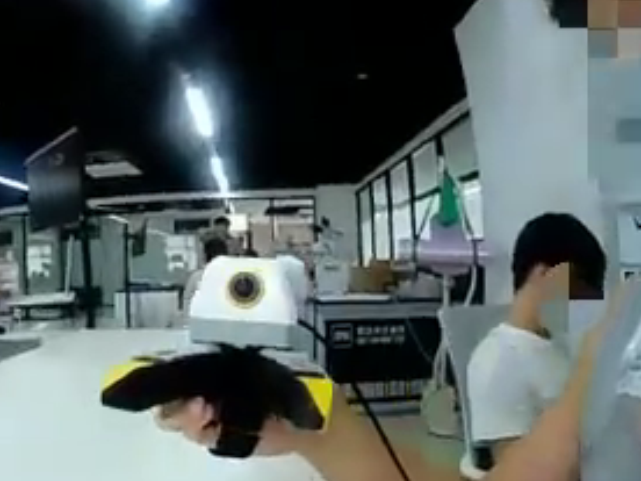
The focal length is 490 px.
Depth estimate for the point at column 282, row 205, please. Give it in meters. Estimated at 5.744 meters.
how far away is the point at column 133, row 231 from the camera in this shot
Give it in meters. Looks like 4.852 meters.
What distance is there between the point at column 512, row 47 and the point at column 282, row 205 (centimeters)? They're about 366.5 centimeters apart.
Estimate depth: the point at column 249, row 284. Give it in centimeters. About 34.3 centimeters from the camera.
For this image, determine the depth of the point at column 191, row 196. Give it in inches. Roughly 213.6 inches from the viewpoint.
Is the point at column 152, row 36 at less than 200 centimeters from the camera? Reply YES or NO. NO
